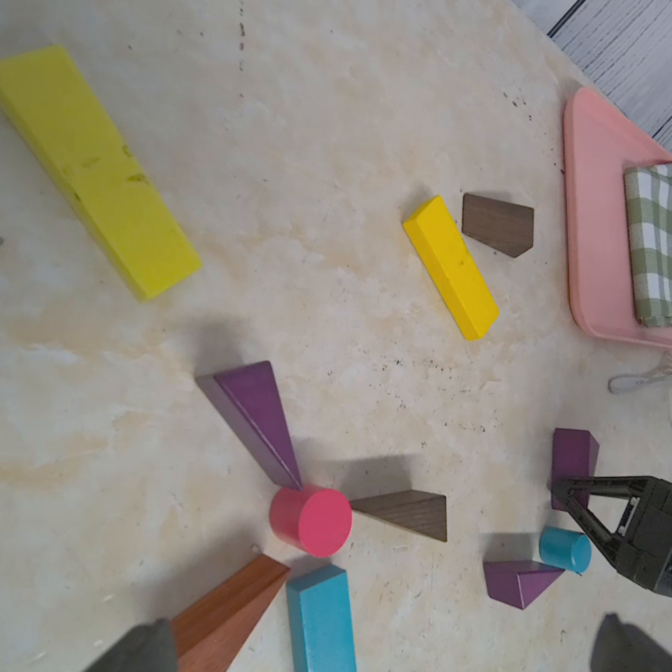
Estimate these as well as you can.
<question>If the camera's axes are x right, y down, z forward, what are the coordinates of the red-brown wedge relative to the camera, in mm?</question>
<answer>(-56, 94, 194)</answer>
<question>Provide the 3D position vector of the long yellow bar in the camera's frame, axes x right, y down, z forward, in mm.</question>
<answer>(-107, -73, 182)</answer>
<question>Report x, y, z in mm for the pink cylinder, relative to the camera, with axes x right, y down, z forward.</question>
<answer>(-27, 64, 218)</answer>
